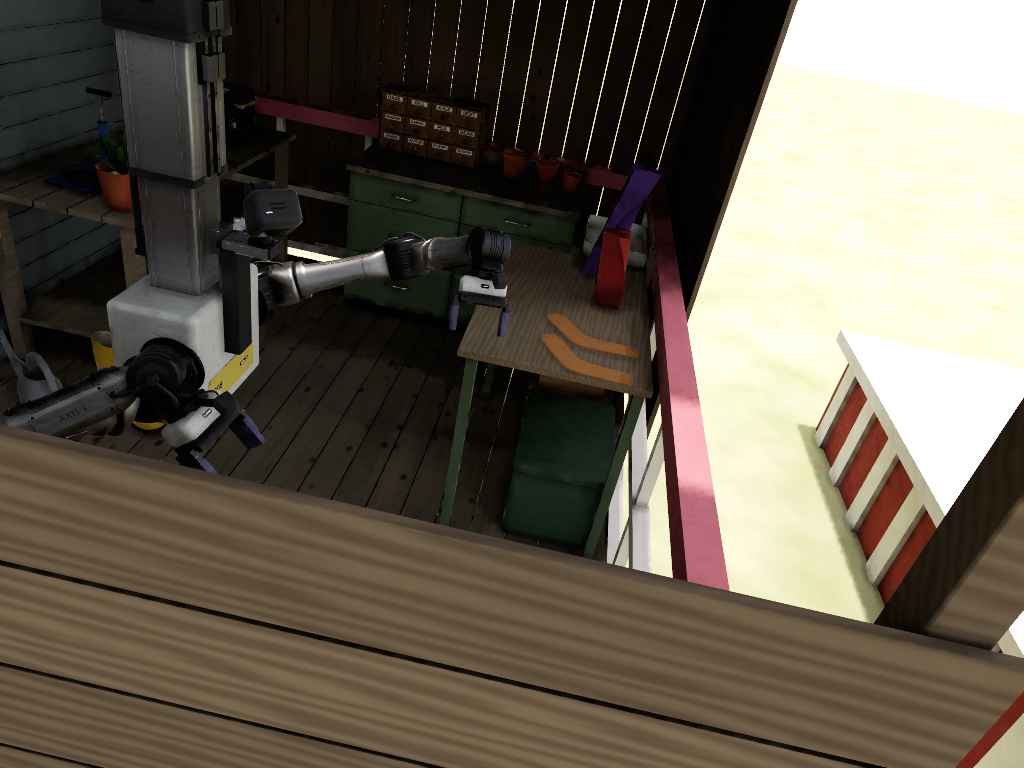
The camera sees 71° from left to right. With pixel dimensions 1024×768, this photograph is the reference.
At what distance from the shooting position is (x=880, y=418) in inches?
158.97

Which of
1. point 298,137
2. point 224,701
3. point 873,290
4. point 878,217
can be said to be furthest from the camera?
point 878,217

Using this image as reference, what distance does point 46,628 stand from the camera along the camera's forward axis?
616 mm

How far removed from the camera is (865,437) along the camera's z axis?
4.376 m

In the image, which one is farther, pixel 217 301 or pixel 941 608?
pixel 217 301

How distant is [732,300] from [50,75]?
5.595 metres

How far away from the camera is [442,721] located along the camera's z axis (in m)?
0.607

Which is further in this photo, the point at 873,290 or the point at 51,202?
the point at 873,290

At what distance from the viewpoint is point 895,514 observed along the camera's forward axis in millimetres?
3852

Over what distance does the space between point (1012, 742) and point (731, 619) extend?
2.978 meters

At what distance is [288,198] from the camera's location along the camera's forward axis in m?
1.337

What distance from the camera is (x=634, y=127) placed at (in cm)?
409.3

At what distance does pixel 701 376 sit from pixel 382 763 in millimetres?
5124

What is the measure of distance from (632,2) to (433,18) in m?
1.074

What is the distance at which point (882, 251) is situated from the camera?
9.112m

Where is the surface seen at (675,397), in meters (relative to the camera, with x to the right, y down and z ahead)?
(0.478, 0.039, 2.109)

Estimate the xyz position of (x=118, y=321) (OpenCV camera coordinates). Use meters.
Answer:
(-0.766, -0.122, 1.405)

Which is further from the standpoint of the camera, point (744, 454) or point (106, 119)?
point (744, 454)

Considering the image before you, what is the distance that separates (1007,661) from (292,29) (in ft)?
14.713

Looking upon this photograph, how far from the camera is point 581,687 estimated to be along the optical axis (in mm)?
560

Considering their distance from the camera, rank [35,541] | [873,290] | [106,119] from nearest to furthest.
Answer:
[35,541], [106,119], [873,290]

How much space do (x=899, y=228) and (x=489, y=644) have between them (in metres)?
11.356

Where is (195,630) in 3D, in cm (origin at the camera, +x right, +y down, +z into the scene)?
(-25.8, 20.1, 59.0)
